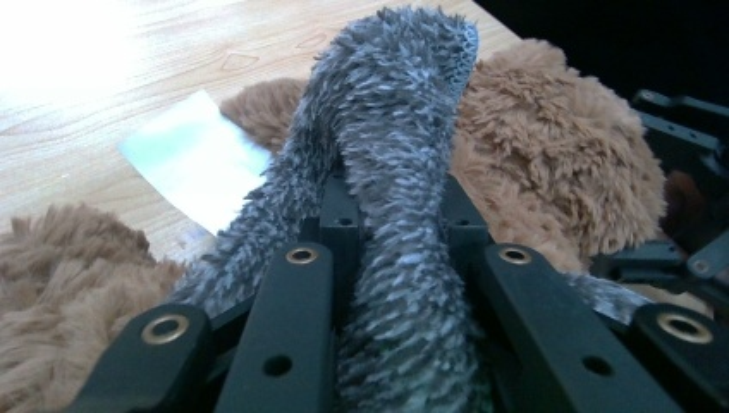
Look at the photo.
- distance the white label seen at 195,159 and the spot at pixel 181,62
Give it in millimeters.
- Around 83mm
- Please tell me the depth of the spot at pixel 181,62 as seen from the camera. Give it in millimeters.
- Around 250mm
- What's the depth of the white label seen at 195,159 in this frame (millimeters)?
- Around 214mm
- Could you figure out which of the spot at pixel 607,126 and the spot at pixel 205,90 is farther away?
- The spot at pixel 205,90
- Judging from the image, how far is the spot at pixel 624,233 from the spot at pixel 630,207 (millimeters)?
- Around 12mm
- distance from camera to the spot at pixel 628,388 (millimeters)?
- Around 46mm
